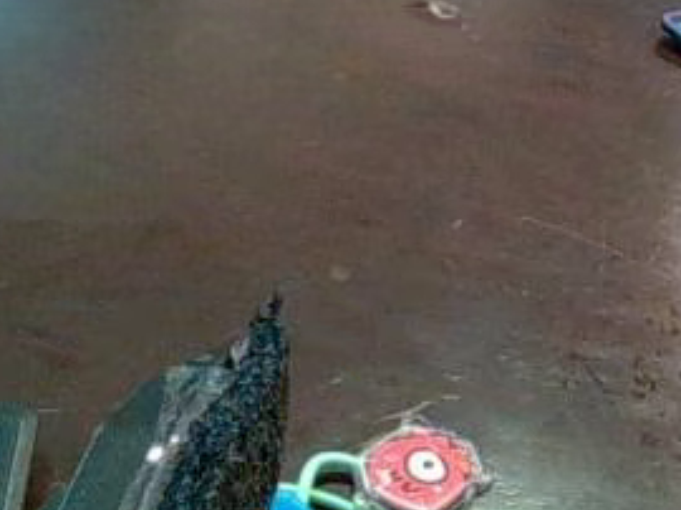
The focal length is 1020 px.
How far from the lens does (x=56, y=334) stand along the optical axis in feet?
0.874

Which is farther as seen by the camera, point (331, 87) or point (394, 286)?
point (331, 87)

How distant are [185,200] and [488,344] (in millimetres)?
108

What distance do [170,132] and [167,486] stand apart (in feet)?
0.920

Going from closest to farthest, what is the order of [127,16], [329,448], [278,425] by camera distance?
[278,425]
[329,448]
[127,16]

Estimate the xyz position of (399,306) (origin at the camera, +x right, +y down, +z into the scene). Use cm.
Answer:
(1.7, 1.4, 27.9)

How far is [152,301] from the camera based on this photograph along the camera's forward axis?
279 mm

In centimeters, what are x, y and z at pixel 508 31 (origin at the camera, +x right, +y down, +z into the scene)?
(7.1, -9.4, 42.6)

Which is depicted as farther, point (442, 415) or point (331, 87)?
point (331, 87)

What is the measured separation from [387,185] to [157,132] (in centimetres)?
8.0

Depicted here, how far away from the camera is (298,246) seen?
301 millimetres

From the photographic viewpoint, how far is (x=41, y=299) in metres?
0.278

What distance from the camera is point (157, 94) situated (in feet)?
1.220

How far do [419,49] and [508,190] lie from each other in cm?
10.5

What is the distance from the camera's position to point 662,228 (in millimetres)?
312

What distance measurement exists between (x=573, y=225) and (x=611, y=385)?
0.237 feet

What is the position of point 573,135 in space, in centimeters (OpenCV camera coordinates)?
(8.4, -4.3, 35.9)

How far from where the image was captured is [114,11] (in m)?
0.426

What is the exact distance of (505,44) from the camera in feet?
1.368

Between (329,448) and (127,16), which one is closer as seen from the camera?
(329,448)

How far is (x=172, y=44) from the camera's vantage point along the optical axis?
406 mm

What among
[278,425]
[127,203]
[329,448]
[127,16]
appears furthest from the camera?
[127,16]
